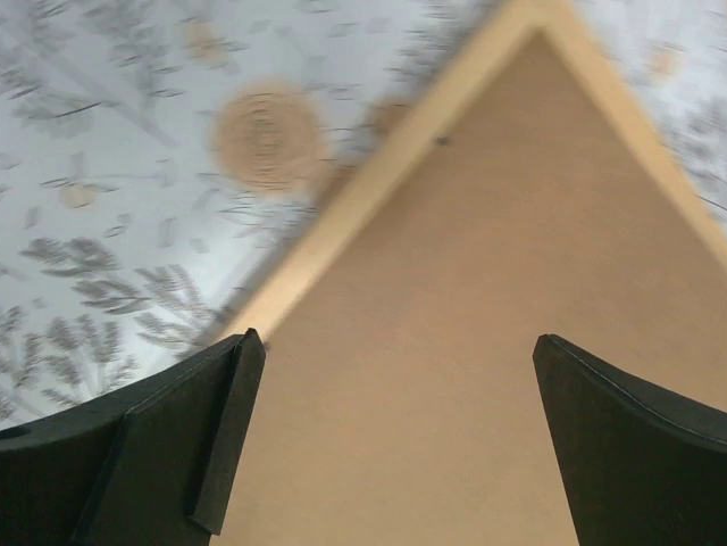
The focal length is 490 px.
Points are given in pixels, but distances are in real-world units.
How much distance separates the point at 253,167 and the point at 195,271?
0.05m

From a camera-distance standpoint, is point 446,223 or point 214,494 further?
point 446,223

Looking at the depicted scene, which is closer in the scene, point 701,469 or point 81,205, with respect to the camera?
point 701,469

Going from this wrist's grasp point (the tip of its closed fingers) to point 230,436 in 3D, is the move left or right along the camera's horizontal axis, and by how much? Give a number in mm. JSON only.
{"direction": "left", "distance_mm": 44}

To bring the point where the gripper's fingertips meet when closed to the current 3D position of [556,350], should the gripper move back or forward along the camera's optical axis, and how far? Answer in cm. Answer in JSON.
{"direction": "back", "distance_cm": 2.2}

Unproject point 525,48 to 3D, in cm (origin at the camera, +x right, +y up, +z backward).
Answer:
(7.5, 10.3, -22.0)

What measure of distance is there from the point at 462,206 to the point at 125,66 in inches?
6.03

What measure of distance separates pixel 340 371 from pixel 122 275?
0.361ft

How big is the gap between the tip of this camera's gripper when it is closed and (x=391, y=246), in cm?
9.6

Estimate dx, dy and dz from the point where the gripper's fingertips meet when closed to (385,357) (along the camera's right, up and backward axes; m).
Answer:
(0.002, -0.024, -0.109)

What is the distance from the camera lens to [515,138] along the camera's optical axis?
0.760ft

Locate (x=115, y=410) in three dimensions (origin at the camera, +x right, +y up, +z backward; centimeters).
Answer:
(-4.3, -2.4, -8.8)

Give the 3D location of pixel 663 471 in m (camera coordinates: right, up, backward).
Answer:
(0.048, -0.032, -0.073)

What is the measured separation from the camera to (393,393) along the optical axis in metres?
0.27

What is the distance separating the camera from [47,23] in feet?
0.60

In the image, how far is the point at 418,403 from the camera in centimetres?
27.3

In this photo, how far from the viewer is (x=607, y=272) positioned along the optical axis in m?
0.27

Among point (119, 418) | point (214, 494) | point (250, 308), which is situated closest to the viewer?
point (119, 418)

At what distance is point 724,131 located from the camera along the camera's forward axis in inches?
10.47

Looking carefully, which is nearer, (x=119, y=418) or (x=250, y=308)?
(x=119, y=418)

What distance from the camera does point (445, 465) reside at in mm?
293

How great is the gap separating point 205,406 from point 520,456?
10.05 inches

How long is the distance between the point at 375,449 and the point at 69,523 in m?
0.22

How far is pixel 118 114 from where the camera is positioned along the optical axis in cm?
19.6

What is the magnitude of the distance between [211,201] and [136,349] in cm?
7.6

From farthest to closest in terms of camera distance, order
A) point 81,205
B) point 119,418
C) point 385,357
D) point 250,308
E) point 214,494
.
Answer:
point 385,357 > point 250,308 > point 81,205 > point 214,494 > point 119,418

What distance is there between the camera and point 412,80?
0.709ft
